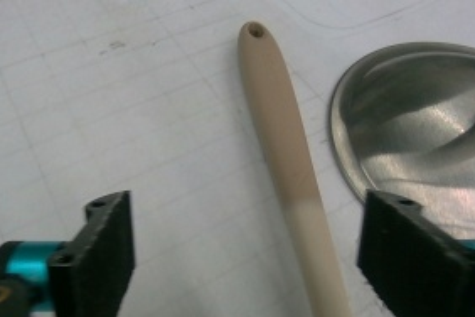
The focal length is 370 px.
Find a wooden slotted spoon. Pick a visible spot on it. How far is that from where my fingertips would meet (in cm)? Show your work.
Where the fingertips would meet: at (237, 223), depth ≈ 11.2 cm
Wooden slotted spoon: at (293, 203), depth ≈ 15.9 cm
Forward = object depth − fingertip depth = 15.9 − 11.2 = 4.7 cm
Right of the fingertips ≈ 2.8 cm
Down from the fingertips ≈ -0.6 cm
Straight-line distance = √(forward² + right² + down²) = √(4.7² + 2.8² + (-0.6)²) = 5.5 cm
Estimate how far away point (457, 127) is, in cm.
18.2
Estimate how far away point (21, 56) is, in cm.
20.1
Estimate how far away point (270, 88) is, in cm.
18.3
